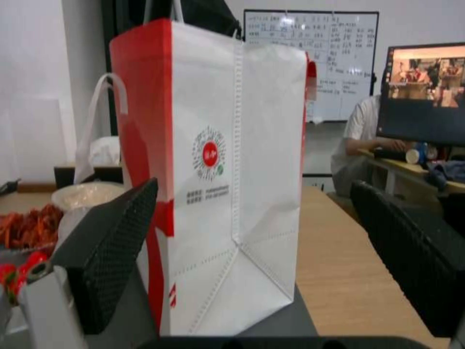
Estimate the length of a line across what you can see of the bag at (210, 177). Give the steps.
True span ≈ 23.8 cm
Edge pixels: (124, 177), (301, 177)
Span in pixels = 301 - 124 = 177 px
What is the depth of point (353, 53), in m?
2.613
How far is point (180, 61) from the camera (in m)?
0.214
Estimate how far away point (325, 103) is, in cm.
268.8
